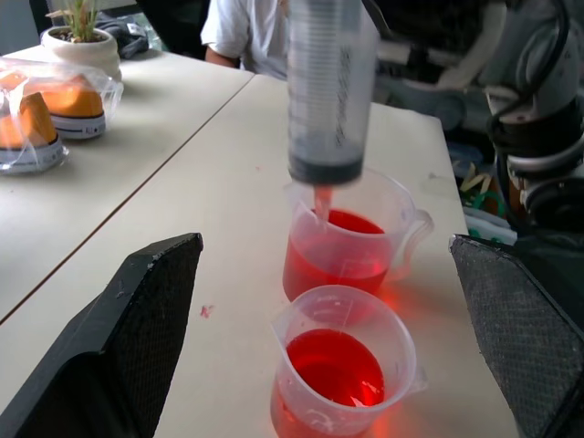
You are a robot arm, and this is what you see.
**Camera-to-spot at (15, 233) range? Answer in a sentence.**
The spot at (15, 233) is at a depth of 30.9 cm.

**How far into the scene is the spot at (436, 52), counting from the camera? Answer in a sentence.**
Looking through the camera, the spot at (436, 52) is about 20.4 cm away.

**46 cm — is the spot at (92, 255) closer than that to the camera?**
Yes.

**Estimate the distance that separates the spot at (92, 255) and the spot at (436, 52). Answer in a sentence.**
The distance from the spot at (92, 255) to the spot at (436, 52) is 30.1 cm.

